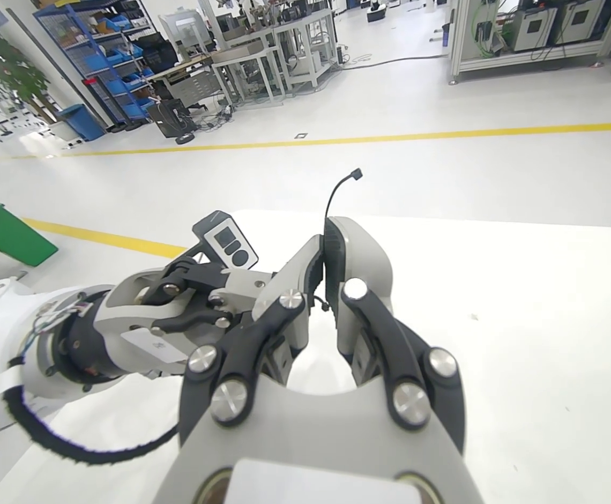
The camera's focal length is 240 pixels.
Guess how far point (391, 190) is from the lens.
[A] 0.82 metres
[B] 1.56 metres
B
Could you check which is nearer to the camera, point (301, 187) or point (169, 97)?
[A] point (301, 187)
[B] point (169, 97)
A
What's the depth to point (548, 165)?
[A] 1.29 metres
[B] 2.69 metres
[C] 0.90 metres
[D] 1.86 metres
A
Tell me the distance from the camera to point (79, 410).
[A] 0.15 metres
[B] 0.60 metres
[C] 0.24 metres
[D] 0.38 metres
D
In this picture, how far from the camera is point (127, 249)?
[A] 0.51 metres
[B] 0.26 metres
[C] 0.99 metres
[D] 1.92 metres
D
depth from camera for point (107, 199)
[A] 2.63 metres
[B] 4.97 metres
A
